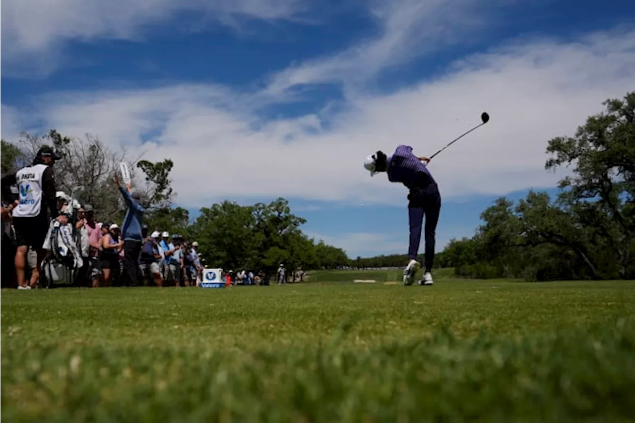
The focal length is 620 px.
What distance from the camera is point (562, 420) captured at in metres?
1.35

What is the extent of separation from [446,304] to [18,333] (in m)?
3.47

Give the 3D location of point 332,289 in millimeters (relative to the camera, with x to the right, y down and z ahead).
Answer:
(248, 1282, 10156)

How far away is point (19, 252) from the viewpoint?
9945mm

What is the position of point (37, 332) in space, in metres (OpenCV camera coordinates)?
(-1.60, 0.69, 3.54)

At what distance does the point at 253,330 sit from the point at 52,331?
47.0 inches

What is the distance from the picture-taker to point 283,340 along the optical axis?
9.55ft

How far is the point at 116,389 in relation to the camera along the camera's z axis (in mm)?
1731

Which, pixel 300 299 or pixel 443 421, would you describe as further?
pixel 300 299

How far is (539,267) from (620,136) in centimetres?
1379

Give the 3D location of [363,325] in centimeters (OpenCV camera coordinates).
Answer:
(26, 65, 355)

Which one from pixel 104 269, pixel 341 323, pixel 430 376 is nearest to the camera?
pixel 430 376

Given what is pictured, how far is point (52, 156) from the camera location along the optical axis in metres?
10.5

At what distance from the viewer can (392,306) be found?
524 cm

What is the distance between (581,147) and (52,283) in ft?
143

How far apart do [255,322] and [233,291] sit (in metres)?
6.77

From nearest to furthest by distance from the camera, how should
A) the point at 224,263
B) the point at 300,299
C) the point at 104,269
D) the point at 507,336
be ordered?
the point at 507,336
the point at 300,299
the point at 104,269
the point at 224,263

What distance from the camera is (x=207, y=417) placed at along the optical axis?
4.51 feet

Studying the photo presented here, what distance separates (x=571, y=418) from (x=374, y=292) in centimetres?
686

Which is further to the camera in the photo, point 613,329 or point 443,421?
point 613,329

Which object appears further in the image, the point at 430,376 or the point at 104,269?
the point at 104,269

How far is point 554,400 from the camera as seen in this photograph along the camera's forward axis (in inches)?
58.8

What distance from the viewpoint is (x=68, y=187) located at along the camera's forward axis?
40938 mm
